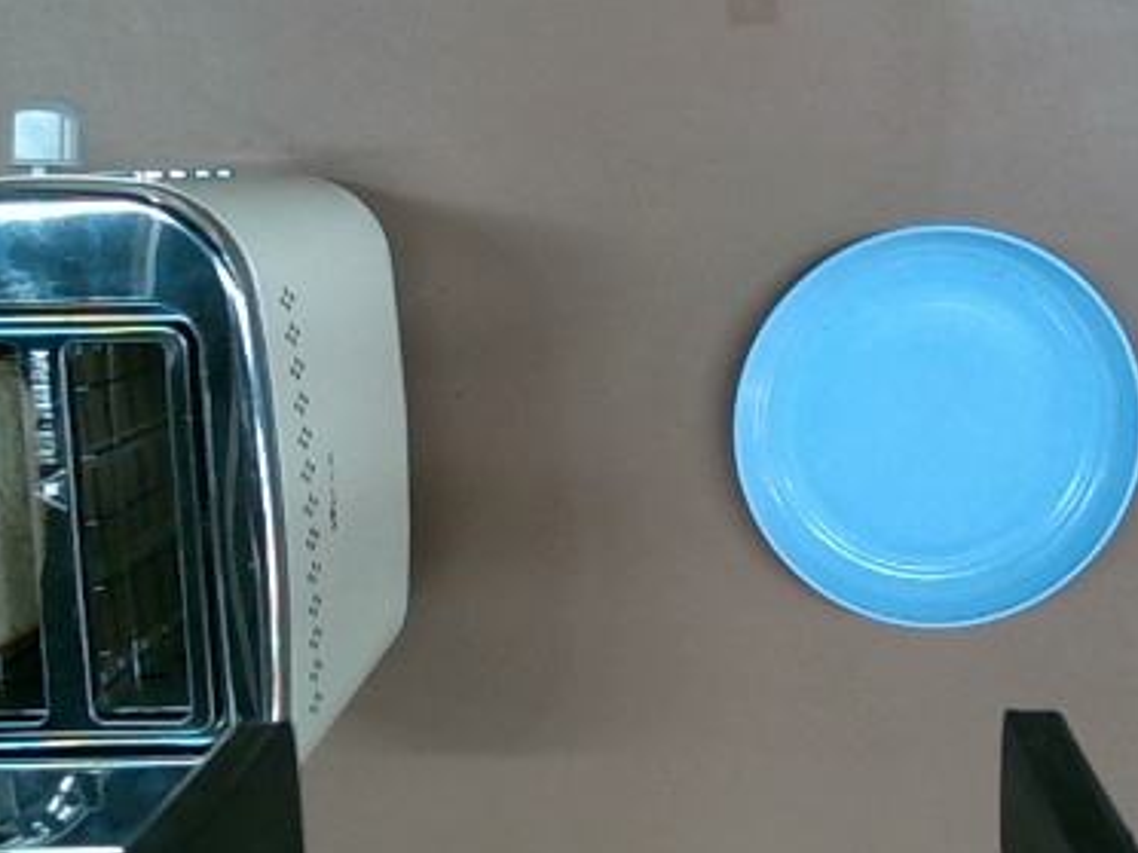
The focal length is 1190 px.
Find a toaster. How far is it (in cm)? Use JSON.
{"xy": [197, 319], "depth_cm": 40.3}
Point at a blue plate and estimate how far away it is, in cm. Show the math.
Location: (940, 420)
Endpoints: (940, 227), (940, 625)
Span in the image = 625 - 227 = 398 px
Physical span ≈ 19.6 cm
Depth = focal length × physical span / span in the image = 1190 × 19.6 / 398 = 58.6 cm
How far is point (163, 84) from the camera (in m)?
0.57
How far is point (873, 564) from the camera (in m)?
0.59
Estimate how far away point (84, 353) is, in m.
0.41
